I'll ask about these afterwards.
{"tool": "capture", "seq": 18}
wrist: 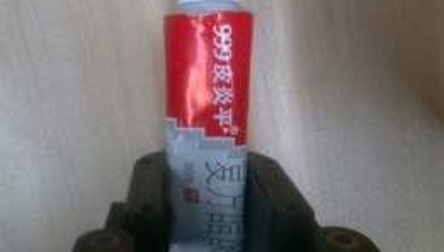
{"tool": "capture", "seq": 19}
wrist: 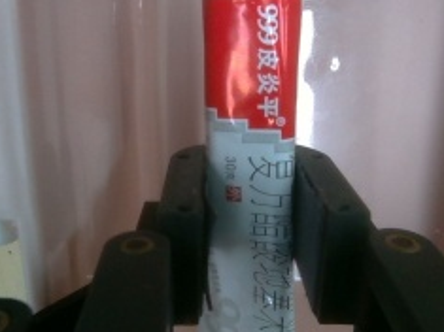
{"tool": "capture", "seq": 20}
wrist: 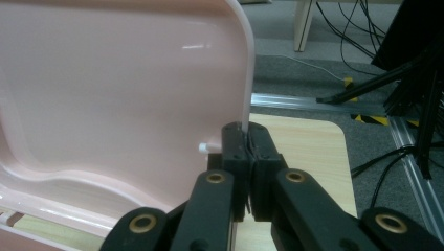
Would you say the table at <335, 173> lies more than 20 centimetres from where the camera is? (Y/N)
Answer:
Y.
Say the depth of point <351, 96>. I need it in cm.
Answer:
108.5 centimetres.
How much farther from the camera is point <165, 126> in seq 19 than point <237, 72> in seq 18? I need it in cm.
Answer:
10.7 centimetres.
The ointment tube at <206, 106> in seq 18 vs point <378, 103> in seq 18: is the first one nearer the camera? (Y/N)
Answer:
Y.
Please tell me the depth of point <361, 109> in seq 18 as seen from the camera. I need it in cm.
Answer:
11.7 centimetres.
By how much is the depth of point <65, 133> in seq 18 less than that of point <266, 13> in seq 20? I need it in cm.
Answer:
163.0 centimetres.
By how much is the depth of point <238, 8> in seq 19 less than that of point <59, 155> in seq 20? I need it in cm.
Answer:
12.0 centimetres.
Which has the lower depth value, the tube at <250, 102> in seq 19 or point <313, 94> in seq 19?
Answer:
The tube at <250, 102> in seq 19.
